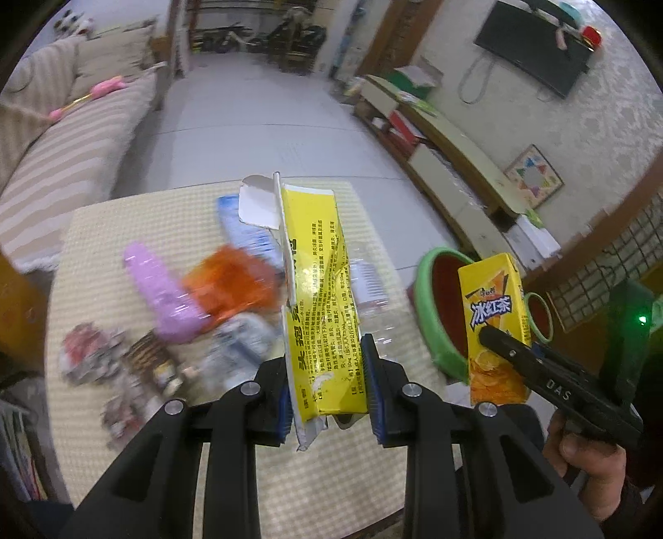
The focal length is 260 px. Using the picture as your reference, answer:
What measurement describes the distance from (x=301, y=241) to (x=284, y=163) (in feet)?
4.123

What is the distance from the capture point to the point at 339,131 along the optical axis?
1.598 m

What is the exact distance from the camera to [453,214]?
1257 millimetres

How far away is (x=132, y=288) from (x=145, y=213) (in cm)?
13.8

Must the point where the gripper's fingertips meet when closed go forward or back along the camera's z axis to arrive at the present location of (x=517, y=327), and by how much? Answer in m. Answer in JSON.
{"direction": "forward", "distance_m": 0.039}

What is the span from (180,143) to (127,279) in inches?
48.77

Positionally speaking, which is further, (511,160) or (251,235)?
(511,160)

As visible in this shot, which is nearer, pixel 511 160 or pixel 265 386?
pixel 265 386

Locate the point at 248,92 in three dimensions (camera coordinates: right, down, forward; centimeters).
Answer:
(-70.9, -156.5, 162.8)

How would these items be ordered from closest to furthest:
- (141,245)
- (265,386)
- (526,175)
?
(265,386), (141,245), (526,175)

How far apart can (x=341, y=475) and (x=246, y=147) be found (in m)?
1.425

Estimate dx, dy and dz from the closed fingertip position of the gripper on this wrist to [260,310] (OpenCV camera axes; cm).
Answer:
(-8.3, 0.1, 15.7)

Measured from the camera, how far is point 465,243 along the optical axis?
4.008 ft

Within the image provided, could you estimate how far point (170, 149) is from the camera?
102.6 cm

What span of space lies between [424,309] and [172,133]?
1600 mm

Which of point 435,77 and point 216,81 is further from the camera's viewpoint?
point 216,81

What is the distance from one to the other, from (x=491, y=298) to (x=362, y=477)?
0.785 feet

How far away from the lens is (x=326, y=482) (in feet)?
0.713

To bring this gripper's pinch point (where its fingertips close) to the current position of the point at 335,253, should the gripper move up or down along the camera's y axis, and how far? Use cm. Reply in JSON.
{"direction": "up", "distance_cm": 4.7}

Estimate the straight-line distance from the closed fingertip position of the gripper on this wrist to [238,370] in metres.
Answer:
0.151

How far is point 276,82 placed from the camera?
1925 mm

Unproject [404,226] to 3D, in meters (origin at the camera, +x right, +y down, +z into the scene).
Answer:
(0.356, -0.267, 1.222)

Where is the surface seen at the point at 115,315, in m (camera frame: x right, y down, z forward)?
(-0.271, 0.045, 0.231)

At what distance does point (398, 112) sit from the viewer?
1.388m

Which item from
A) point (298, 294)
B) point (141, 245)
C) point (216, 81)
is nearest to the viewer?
point (298, 294)

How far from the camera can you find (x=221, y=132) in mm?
1215

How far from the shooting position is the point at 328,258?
11.5 centimetres
